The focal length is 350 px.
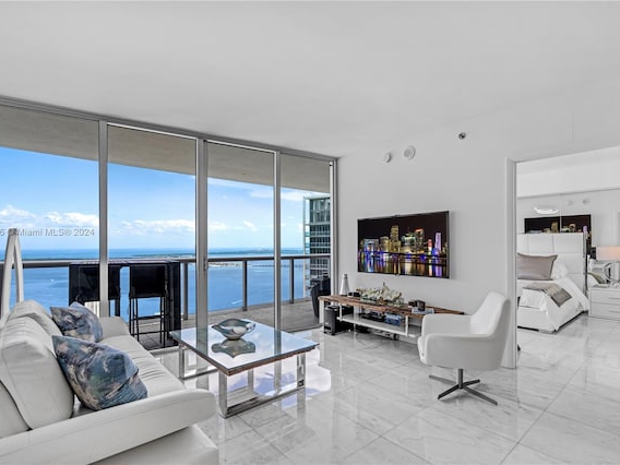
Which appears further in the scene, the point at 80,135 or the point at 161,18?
the point at 80,135

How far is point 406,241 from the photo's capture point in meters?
4.40

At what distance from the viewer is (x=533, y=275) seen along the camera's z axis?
6182mm

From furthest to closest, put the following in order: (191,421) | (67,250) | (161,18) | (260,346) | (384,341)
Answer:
(384,341) → (67,250) → (260,346) → (161,18) → (191,421)

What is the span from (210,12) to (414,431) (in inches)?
115

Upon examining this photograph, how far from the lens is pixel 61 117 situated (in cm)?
342

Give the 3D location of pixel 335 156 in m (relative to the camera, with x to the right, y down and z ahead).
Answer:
(0.39, -1.17, 5.40)

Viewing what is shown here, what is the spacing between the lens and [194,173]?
167 inches

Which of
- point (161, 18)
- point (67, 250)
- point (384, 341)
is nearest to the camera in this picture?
point (161, 18)

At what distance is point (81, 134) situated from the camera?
3.70m

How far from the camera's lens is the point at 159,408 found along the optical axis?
1507 millimetres

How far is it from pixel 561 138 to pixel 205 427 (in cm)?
382

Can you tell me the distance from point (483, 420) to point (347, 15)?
2813mm

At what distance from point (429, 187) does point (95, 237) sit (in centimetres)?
380

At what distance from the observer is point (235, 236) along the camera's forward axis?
15.1 ft

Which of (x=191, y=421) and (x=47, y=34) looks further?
(x=47, y=34)

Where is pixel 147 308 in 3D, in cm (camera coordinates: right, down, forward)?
(-202, 94, 430)

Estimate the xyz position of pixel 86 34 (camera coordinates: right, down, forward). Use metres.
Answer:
(-1.41, -1.25, 2.17)

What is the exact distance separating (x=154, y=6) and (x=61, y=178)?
244 centimetres

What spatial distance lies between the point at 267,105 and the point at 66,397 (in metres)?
2.82

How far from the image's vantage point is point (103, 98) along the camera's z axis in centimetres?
315

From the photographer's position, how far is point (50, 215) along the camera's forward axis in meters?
3.47
